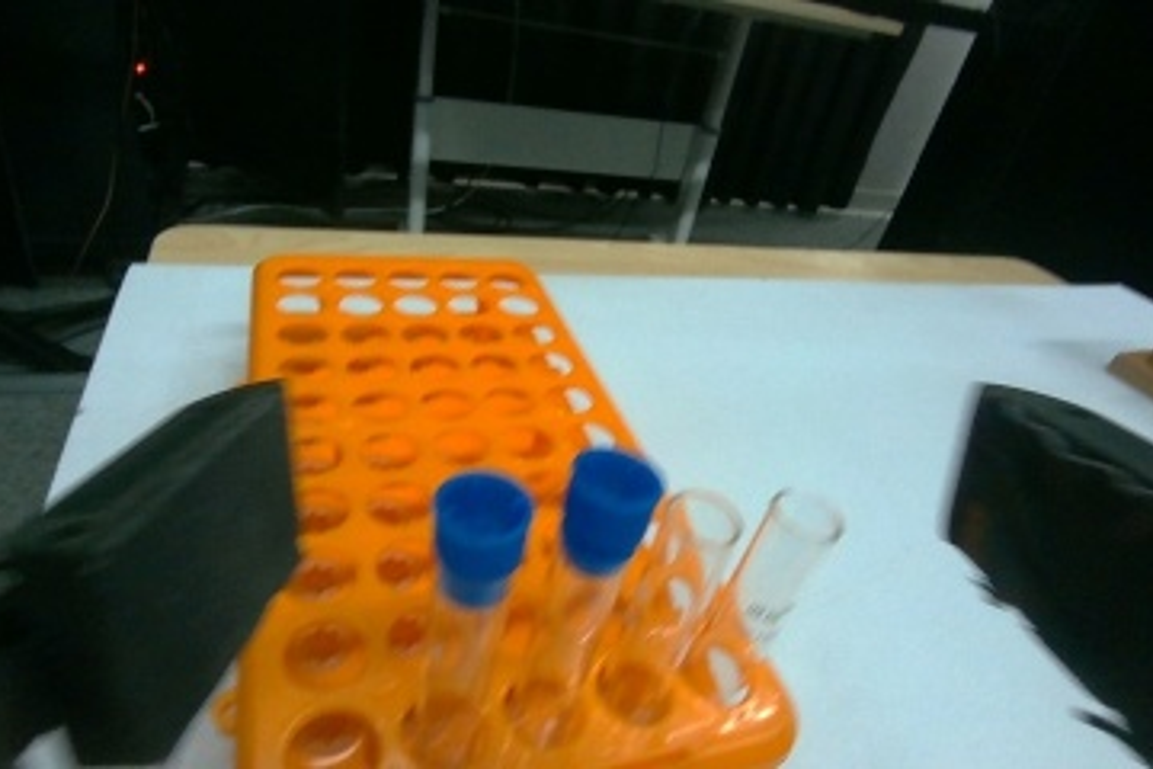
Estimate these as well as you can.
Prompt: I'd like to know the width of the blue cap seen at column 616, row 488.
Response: 14 millimetres

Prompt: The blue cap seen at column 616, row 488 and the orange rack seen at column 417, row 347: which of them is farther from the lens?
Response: the orange rack

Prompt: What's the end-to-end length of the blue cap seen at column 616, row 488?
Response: 22 millimetres

